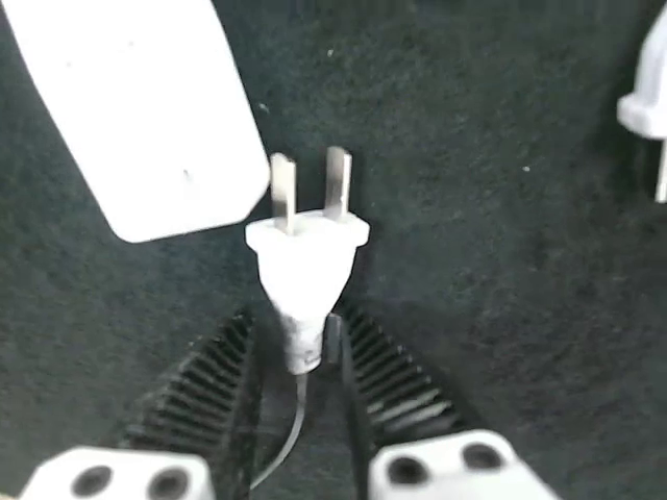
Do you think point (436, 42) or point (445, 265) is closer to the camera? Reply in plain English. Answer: It looks like point (436, 42) is nearer.
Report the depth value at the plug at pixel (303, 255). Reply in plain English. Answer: Roughly 3.8 inches from the viewpoint.
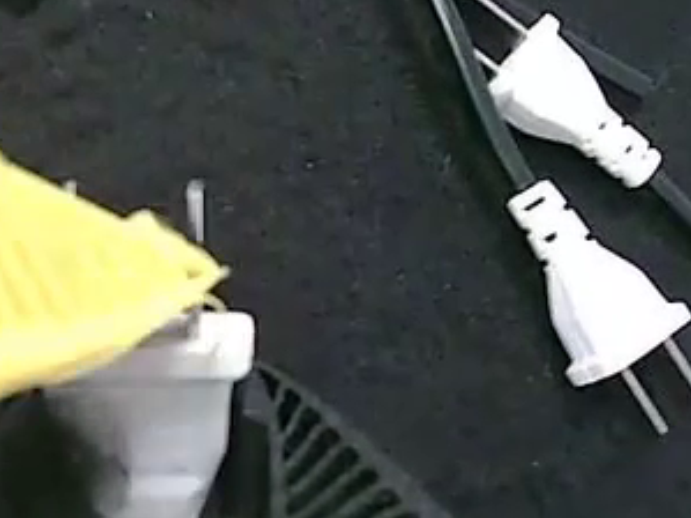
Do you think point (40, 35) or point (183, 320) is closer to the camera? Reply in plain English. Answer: It looks like point (183, 320) is nearer.
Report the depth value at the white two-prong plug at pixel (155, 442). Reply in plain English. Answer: Roughly 4.2 inches from the viewpoint.
